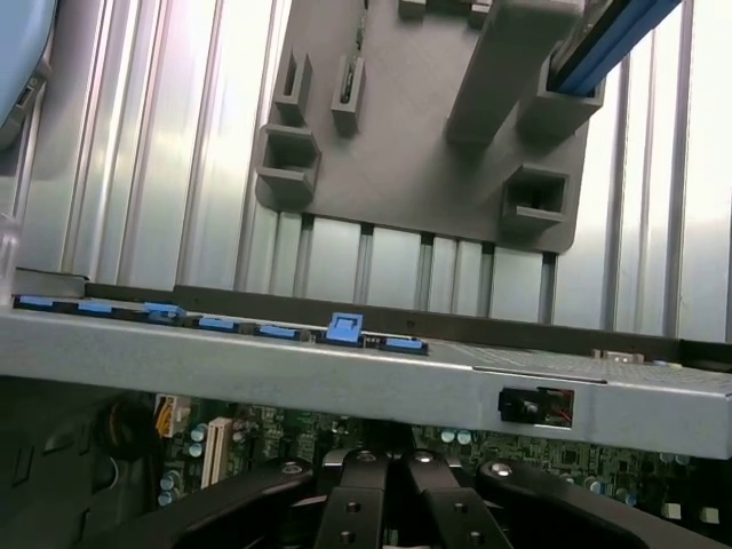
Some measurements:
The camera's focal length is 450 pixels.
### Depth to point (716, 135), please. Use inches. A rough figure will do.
12 inches.

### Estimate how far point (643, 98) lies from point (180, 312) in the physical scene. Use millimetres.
318 millimetres.

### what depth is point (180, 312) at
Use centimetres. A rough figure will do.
15 centimetres.

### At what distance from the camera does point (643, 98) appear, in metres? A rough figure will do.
0.30 metres.

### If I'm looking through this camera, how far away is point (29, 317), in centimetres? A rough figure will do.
12 centimetres.

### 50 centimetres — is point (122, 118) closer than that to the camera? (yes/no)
Yes.

